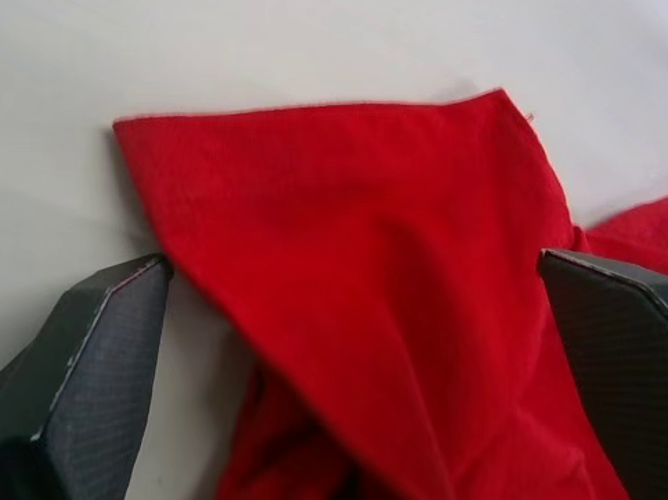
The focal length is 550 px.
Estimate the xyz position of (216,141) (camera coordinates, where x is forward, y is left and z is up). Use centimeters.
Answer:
(10.1, 2.2, 2.1)

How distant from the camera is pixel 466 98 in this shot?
6.08 inches

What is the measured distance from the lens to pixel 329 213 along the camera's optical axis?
113 mm

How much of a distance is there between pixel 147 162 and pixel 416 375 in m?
0.065

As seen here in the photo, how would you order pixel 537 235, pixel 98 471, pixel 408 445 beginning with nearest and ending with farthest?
pixel 98 471 < pixel 408 445 < pixel 537 235

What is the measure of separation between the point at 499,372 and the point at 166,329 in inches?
2.68

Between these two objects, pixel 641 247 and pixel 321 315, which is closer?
pixel 321 315

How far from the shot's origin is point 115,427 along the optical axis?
0.071 metres

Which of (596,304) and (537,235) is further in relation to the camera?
(537,235)

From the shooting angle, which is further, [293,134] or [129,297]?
[293,134]

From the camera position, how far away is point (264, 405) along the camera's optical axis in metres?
0.094

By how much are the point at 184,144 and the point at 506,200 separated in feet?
0.275

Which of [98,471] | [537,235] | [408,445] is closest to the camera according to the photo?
[98,471]

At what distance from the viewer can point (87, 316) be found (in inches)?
2.63

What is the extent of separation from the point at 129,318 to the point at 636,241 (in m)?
0.163

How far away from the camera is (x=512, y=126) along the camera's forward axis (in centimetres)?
15.1

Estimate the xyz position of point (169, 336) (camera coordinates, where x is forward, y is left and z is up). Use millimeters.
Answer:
(100, 31, -16)

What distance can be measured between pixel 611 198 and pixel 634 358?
127mm

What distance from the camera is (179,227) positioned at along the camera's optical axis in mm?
94

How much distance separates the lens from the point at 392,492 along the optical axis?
91 millimetres

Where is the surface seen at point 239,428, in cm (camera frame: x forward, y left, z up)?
(9.6, 1.7, -3.1)

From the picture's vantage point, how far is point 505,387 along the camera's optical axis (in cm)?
11.6

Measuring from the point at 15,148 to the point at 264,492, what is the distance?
72 millimetres
